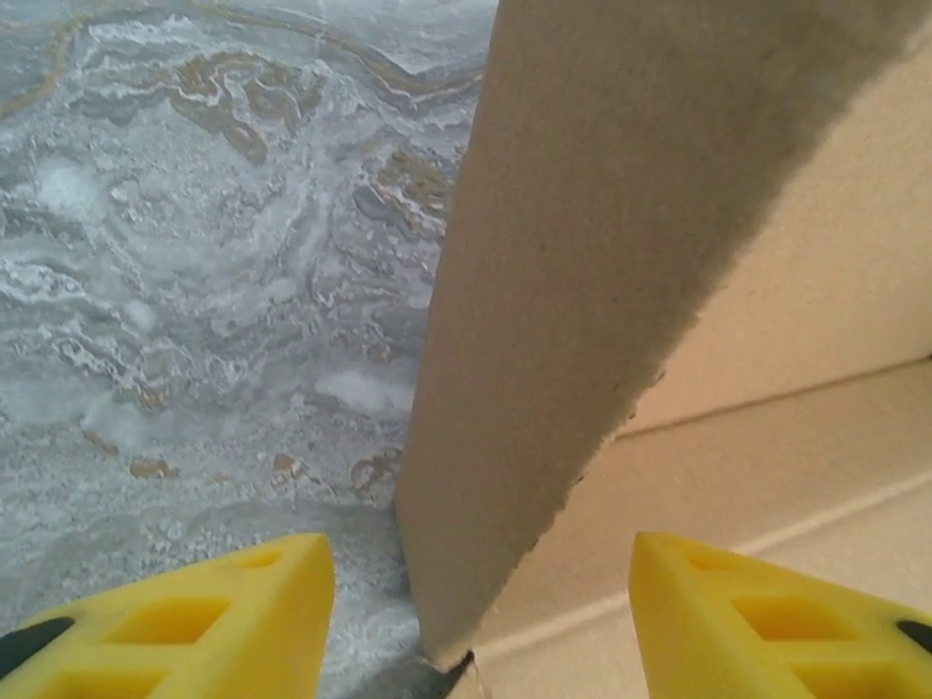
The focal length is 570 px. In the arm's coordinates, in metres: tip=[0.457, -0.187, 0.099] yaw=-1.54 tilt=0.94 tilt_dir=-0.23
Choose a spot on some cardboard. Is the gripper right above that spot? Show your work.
Cardboard: at (690, 241)
Where the gripper would land: (390, 589)
Offset right in the image ≈ 0.002 m
Offset up in the image ≈ 0.025 m
Image right, in the arm's axes = (cos(yaw), sin(yaw)) = (cos(-1.54), sin(-1.54)) = (0.031, -1.000)
Image up, in the arm's axes = (-sin(yaw), cos(yaw)) = (1.000, 0.031)
Move = offset right × image right + offset up × image up = 0.002 × (0.031, -1.000) + 0.025 × (1.000, 0.031) = (0.025, -0.001) m
New position = tip + move = (0.457, -0.187) + (0.025, -0.001) = (0.482, -0.188) m
Distance to move = √(0.025² + (-0.001)²) = 0.025 m
Lined up (within 0.02 m)? 0.025 ≥ 0.02, so no
